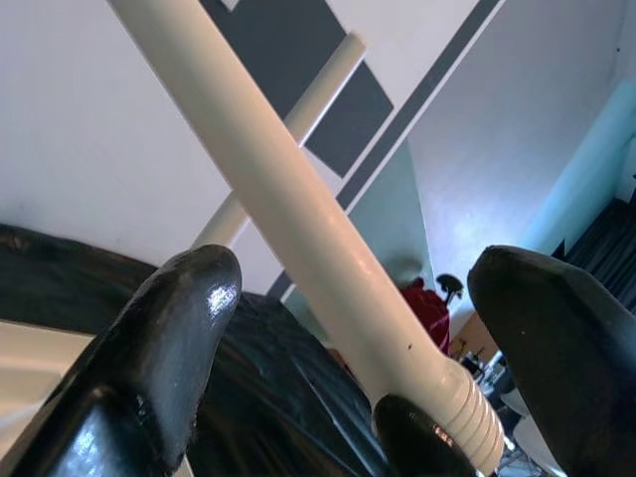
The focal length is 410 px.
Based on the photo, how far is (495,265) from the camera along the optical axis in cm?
9.0

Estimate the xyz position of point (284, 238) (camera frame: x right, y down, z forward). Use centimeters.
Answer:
(-0.9, 0.0, 9.3)

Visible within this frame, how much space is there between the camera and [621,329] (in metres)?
0.065

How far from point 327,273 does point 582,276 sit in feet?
0.163

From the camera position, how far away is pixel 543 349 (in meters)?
0.078

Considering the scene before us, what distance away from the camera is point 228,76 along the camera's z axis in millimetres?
108

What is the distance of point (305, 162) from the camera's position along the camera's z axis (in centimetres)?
10.3

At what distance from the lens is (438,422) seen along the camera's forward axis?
2.91 inches

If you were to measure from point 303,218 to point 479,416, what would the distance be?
0.176ft

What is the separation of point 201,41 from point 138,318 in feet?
0.268

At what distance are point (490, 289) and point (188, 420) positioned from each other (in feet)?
0.223

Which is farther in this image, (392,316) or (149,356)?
(392,316)

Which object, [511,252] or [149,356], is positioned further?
[511,252]

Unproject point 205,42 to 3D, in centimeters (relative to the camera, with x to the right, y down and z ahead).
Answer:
(-3.2, -5.4, 11.1)

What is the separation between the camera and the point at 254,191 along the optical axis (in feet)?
0.320

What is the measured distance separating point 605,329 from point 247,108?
0.295ft

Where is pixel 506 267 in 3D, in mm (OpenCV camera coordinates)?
(39, 7, 86)

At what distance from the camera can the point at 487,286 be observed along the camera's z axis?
0.302ft

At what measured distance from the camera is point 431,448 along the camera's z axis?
0.068 meters

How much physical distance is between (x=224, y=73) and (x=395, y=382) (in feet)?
0.288

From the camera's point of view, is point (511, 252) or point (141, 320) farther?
point (511, 252)
